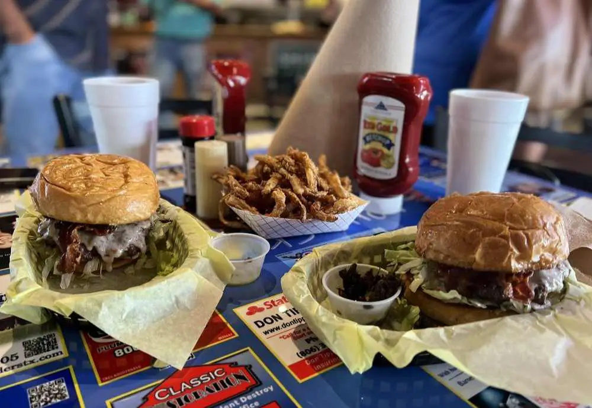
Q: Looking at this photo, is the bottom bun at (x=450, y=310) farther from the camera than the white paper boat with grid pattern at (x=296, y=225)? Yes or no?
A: no
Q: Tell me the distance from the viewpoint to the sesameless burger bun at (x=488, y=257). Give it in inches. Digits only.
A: 20.9
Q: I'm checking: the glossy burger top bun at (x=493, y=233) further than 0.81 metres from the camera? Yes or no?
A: no
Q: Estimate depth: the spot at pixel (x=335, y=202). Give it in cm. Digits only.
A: 71.0
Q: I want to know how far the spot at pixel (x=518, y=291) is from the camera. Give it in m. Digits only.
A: 0.530
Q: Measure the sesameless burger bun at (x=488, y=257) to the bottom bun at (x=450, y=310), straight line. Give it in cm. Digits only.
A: 5.0
